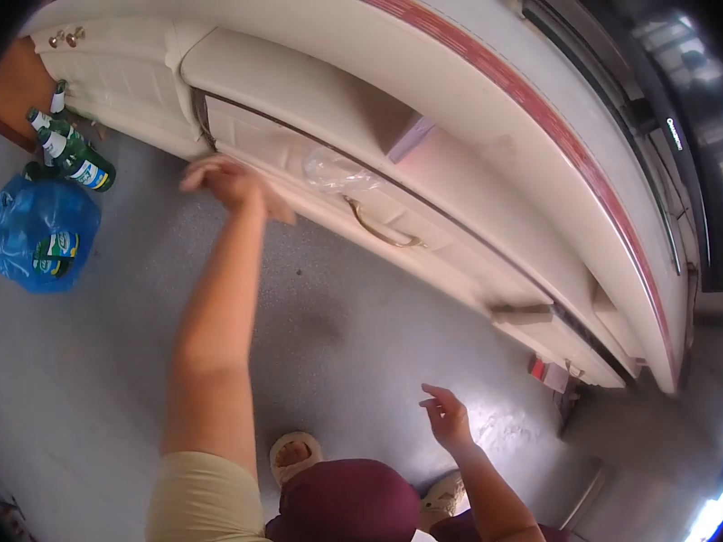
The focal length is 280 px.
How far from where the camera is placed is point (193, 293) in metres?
0.257

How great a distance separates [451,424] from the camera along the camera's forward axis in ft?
1.214

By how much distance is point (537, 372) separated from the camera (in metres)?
0.666

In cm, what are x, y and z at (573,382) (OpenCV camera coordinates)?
(79.0, 40.2, 75.2)

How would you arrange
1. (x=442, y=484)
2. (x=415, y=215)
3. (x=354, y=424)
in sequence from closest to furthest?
(x=415, y=215)
(x=354, y=424)
(x=442, y=484)

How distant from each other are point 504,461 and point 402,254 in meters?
0.800

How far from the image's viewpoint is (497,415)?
64.9 cm

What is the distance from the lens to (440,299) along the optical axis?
596 mm

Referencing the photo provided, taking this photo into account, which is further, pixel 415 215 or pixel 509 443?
pixel 509 443

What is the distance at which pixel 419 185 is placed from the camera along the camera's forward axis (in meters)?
0.261

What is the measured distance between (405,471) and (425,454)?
0.224 ft

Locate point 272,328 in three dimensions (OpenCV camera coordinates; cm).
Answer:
(-16.8, 10.7, 50.0)

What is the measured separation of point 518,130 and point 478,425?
2.449ft

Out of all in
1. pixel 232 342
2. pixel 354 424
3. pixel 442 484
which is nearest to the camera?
pixel 232 342

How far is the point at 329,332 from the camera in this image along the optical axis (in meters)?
0.530

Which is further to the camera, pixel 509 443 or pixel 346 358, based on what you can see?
pixel 509 443

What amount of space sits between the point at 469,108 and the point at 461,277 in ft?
1.104

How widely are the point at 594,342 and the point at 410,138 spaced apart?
503 millimetres

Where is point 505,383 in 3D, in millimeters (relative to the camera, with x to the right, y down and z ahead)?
(404, 309, 657)

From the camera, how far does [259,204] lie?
1.155ft

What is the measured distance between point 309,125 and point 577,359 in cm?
66.5

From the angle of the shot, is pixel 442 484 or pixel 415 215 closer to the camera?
pixel 415 215

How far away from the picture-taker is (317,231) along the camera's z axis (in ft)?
1.727
